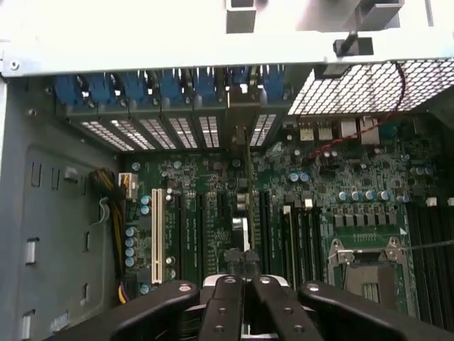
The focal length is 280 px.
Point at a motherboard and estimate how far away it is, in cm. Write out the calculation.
Location: (328, 219)
Opposite edges: (127, 222), (407, 217)
Apparent size = √((407 - 127)² + (222 - 217)²) = 280 px
Real size ≈ 27.3 cm
Depth = focal length · real size / apparent size = 280 · 27.3 / 280 = 27.3 cm
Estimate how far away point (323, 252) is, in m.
0.265
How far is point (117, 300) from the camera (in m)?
0.258
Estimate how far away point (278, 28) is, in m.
0.319
